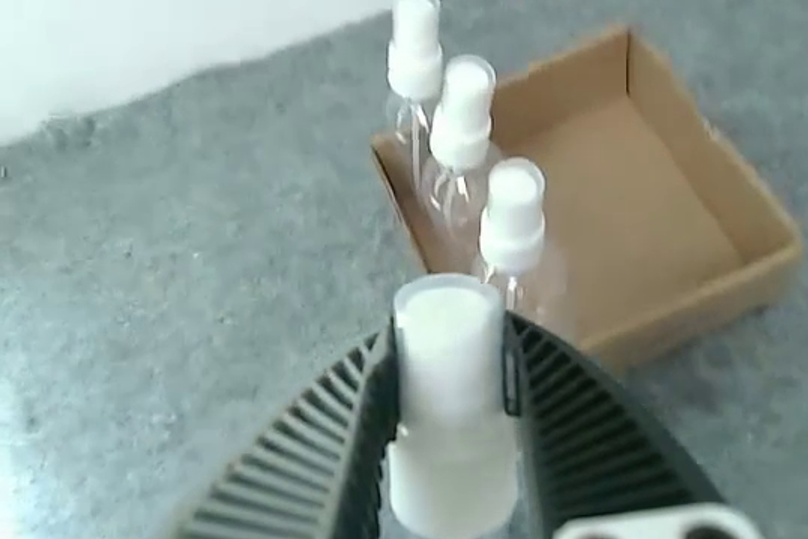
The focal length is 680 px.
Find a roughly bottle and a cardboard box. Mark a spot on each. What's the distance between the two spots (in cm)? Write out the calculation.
Roughly bottle: pixel (518, 258), depth ~ 25.0 cm
Cardboard box: pixel (679, 242), depth ~ 38.0 cm
Difference across the image ~ 9.8 cm
Depth difference = 38.0 - 25.0 = 13.0 cm
Distance = sqrt(difference across the image**2 + depth difference**2) = sqrt(9.8**2 + 13.0**2) = 16.3 cm
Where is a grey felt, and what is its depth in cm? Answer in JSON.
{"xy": [202, 236], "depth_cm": 43.2}
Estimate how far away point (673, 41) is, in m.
0.47
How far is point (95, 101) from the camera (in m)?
0.52
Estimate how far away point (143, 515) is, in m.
0.34
